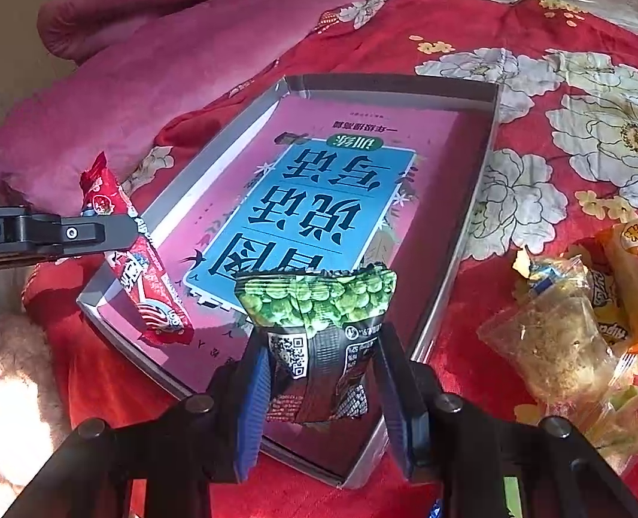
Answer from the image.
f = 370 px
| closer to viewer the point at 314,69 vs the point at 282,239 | The point at 282,239 |
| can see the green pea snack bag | Yes |
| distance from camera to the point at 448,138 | 265 mm |
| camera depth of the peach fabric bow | No peach fabric bow visible |
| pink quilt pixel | 210,18 |
